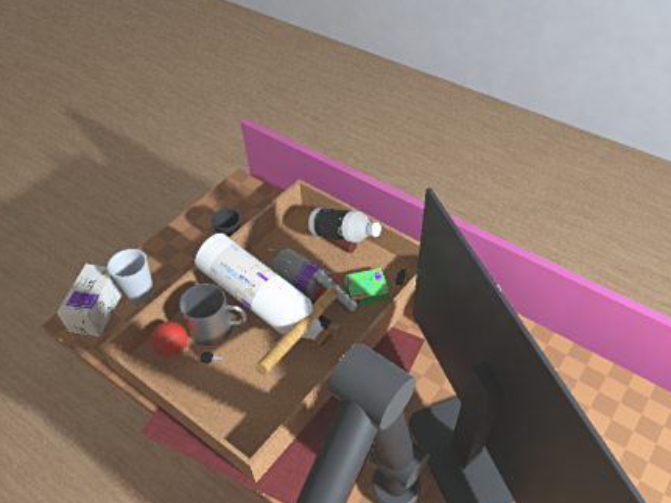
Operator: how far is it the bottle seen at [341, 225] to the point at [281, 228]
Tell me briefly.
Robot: approx 0.22 m
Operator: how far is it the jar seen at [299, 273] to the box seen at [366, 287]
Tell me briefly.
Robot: approx 0.15 m
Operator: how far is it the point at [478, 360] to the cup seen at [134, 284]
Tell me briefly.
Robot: approx 0.74 m
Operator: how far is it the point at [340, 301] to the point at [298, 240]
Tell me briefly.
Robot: approx 0.26 m
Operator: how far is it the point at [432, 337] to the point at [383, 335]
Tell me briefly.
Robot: approx 0.17 m
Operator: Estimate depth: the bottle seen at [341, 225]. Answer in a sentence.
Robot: I'd estimate 1.32 m.
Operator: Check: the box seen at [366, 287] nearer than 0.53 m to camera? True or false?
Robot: false
